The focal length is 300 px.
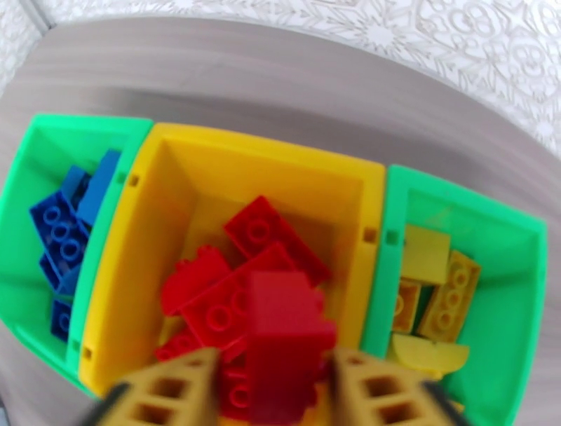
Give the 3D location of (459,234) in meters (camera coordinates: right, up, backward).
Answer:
(0.114, -0.011, -0.159)

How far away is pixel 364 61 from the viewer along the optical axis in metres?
0.247

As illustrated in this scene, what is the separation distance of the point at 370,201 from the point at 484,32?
243mm

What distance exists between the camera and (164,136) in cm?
13.6

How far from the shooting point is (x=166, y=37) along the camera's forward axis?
10.36 inches

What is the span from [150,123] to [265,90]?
0.127m

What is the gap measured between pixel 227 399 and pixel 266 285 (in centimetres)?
10.9

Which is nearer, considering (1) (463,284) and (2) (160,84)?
(1) (463,284)

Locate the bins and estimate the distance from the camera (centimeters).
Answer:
(266, 144), 13.5 centimeters

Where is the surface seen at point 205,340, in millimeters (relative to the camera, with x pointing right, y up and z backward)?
(-39, -65, -141)

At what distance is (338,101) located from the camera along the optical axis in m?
0.233

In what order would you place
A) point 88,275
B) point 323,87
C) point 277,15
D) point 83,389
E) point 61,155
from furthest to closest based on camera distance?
point 277,15
point 323,87
point 61,155
point 83,389
point 88,275

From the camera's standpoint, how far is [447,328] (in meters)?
0.164

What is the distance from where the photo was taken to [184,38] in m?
0.260

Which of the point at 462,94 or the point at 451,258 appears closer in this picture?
the point at 451,258

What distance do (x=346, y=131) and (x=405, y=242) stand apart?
0.106 m

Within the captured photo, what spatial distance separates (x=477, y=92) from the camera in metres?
0.255

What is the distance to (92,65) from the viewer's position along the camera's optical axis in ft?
0.851
